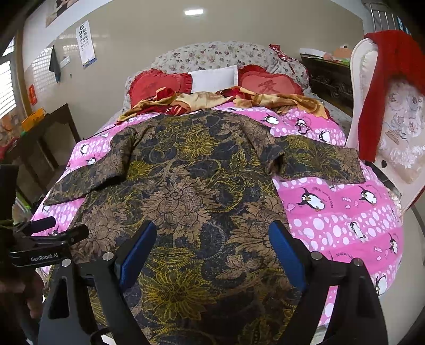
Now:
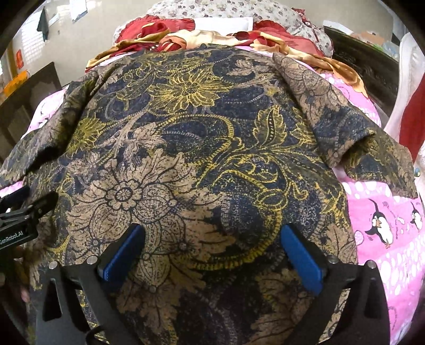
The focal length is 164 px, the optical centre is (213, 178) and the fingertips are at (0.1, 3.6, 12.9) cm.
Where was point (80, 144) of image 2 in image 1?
[137, 175]
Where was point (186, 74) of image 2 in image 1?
[194, 136]
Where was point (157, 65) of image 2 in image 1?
[176, 129]
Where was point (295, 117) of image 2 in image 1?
[251, 154]
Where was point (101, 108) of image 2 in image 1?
[146, 156]
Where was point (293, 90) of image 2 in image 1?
[249, 139]
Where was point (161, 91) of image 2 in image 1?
[182, 147]
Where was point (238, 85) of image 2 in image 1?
[222, 140]
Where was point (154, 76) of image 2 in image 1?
[176, 136]
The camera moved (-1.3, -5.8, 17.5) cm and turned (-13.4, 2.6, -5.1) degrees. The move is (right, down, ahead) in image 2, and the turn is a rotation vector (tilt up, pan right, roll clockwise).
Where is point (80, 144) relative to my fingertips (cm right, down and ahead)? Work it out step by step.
Match in image 1: (137, 175)
Lens distortion: too large to triangulate
Estimated depth ≈ 16.0 cm
Right of the camera ≈ -17.5 cm
Down from the camera ≈ -4.5 cm
From the fingertips = (right, down, depth) - fingertips = (-17.5, -4.5, 16.0) - (0.1, 3.6, 12.9) = (-17.6, -8.1, 3.1) cm
Between the fingers? no
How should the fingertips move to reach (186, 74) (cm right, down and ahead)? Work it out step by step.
Match in image 1: (194, 136)
Lens distortion: too large to triangulate
Estimated depth ≈ 18.9 cm
Right of the camera ≈ -3.7 cm
Down from the camera ≈ -14.3 cm
From the fingertips = (right, down, depth) - fingertips = (-3.7, -14.3, 18.9) - (0.1, 3.6, 12.9) = (-3.8, -17.9, 6.0) cm
Between the fingers? no
